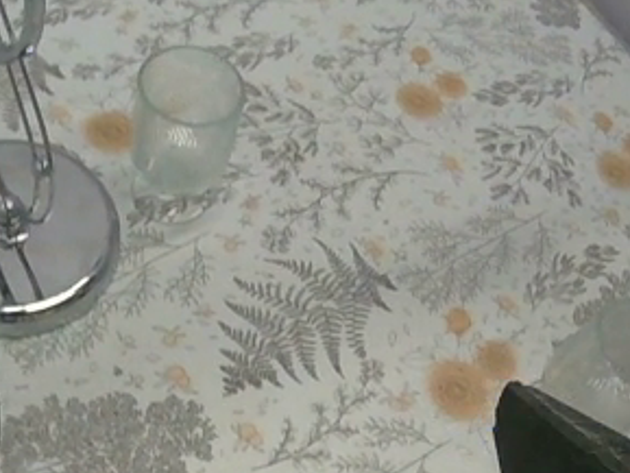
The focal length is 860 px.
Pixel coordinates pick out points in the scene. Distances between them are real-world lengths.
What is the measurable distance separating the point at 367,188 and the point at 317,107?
84 mm

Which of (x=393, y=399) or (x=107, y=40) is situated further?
(x=107, y=40)

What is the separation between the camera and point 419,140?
28.12 inches

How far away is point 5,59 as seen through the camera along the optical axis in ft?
1.366

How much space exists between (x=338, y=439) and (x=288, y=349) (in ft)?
0.226

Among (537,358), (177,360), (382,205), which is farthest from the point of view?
(382,205)

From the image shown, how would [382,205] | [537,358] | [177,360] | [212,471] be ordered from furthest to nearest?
[382,205], [537,358], [177,360], [212,471]

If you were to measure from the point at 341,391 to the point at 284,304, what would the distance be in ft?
0.240

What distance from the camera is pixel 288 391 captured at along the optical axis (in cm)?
55.8

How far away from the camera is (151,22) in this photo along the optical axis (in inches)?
27.96

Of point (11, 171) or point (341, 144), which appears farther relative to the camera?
point (341, 144)

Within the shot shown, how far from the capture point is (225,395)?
545mm

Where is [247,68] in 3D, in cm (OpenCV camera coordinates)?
(-5.6, -13.6, 70.9)

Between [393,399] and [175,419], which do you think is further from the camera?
[393,399]

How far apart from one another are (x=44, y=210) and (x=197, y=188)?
0.101m

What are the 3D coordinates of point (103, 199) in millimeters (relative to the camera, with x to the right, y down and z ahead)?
(-145, -25, 580)

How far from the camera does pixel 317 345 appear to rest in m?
0.583

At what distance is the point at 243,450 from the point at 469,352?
18.4cm

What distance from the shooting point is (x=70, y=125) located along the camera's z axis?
63.1 centimetres

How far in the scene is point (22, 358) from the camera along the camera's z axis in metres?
0.522

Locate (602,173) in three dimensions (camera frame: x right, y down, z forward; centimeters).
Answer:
(24.3, -5.2, 75.0)

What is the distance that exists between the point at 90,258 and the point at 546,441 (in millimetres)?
465

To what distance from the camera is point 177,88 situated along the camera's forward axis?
54.2 cm
